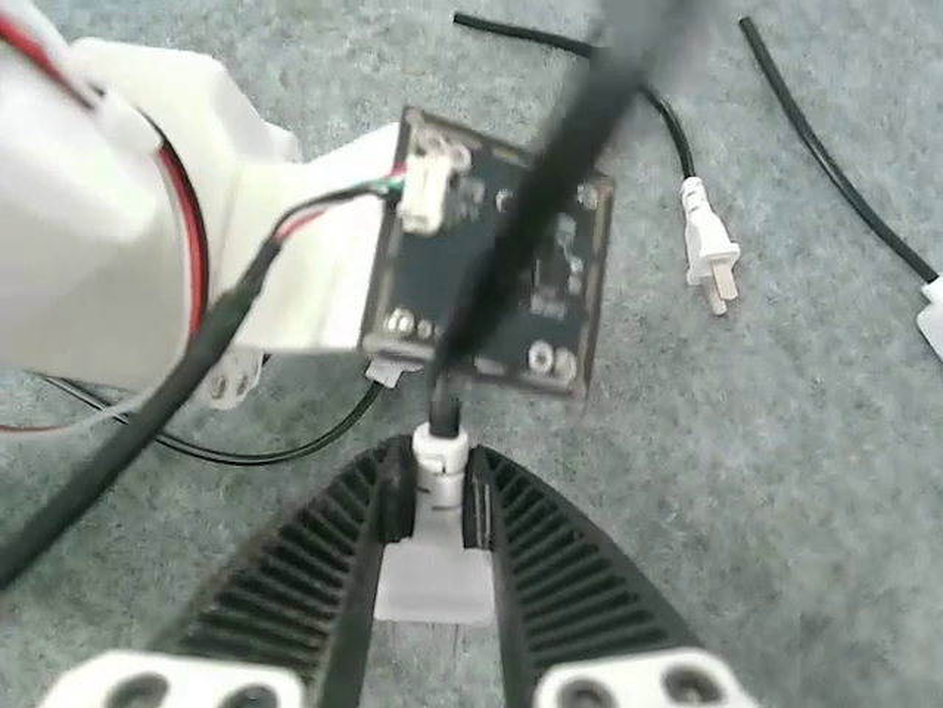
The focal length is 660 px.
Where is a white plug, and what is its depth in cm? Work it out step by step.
Pixel: (712, 254)
Edges: (709, 204), (717, 314)
Apparent span = sqrt((717 - 709)^2 + (314 - 204)^2) = 110 px
True span ≈ 4.0 cm
Depth = focal length * true span / apparent span = 660 * 4.0 / 110 = 24.0 cm
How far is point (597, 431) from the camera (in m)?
0.234
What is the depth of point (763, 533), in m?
0.232
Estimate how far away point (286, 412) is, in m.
0.225
